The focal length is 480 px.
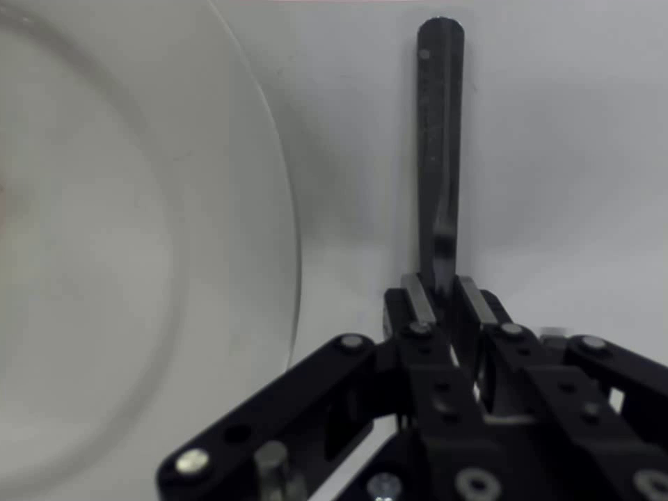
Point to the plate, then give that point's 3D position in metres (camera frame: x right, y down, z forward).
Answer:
(233, 175), at (-0.032, -0.024, 0.151)

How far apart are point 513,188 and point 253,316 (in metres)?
0.098

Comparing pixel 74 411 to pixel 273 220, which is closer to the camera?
pixel 273 220

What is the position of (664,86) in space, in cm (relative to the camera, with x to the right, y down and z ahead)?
(11.1, -5.5, 15.8)

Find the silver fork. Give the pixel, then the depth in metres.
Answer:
(439, 140), 0.157 metres

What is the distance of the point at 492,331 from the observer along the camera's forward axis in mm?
123

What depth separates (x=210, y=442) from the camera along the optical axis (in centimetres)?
8.6

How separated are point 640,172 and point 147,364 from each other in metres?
0.182

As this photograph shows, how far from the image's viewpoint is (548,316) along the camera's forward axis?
0.166m

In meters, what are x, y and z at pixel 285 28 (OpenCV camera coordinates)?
(-0.016, -0.076, 0.162)

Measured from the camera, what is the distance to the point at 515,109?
0.161 metres

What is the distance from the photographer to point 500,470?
0.071 m

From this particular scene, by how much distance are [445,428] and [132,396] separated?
12.6cm

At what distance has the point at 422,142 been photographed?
15.8 cm

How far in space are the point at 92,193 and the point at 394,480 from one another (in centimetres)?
13.8

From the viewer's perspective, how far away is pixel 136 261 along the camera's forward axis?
165 mm

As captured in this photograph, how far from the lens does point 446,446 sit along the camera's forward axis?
3.01 inches
